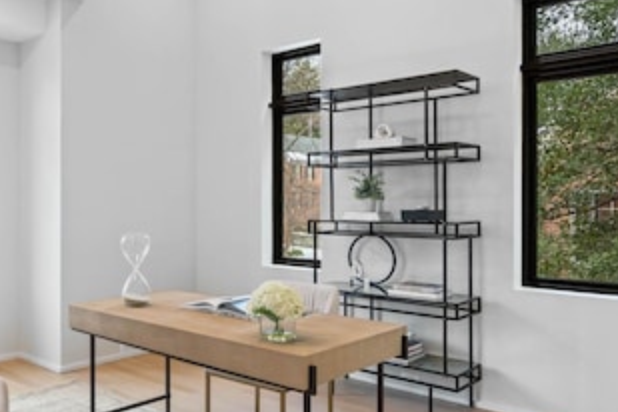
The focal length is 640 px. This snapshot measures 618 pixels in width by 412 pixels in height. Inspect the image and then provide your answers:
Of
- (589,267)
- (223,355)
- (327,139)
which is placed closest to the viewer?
(223,355)

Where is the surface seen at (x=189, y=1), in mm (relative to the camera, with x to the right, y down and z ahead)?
(-1108, -1880, 5730)

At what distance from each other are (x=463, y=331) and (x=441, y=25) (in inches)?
78.4

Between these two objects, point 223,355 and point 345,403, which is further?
point 345,403

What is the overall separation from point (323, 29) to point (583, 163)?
2019mm

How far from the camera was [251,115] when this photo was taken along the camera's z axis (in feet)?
17.8

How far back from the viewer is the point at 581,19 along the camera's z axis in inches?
162

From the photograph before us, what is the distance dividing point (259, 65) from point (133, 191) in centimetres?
149

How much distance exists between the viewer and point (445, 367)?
165 inches

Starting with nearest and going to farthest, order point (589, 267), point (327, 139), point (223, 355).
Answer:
point (223, 355) < point (589, 267) < point (327, 139)

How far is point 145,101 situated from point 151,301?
2.47 metres

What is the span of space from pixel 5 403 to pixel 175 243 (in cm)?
300

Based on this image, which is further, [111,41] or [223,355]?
[111,41]

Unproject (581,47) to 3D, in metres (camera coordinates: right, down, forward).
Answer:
(1.54, -0.94, 4.11)

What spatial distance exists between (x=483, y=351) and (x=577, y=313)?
610 mm

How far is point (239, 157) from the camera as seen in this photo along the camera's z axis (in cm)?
550

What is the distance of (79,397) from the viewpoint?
412 centimetres

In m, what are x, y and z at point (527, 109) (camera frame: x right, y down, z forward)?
(1.28, -0.60, 4.24)

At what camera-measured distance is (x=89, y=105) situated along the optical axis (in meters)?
4.86

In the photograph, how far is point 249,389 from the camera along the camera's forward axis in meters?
4.40

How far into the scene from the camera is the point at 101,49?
4.97 meters

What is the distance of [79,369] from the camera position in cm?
474

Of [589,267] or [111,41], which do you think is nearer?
[589,267]
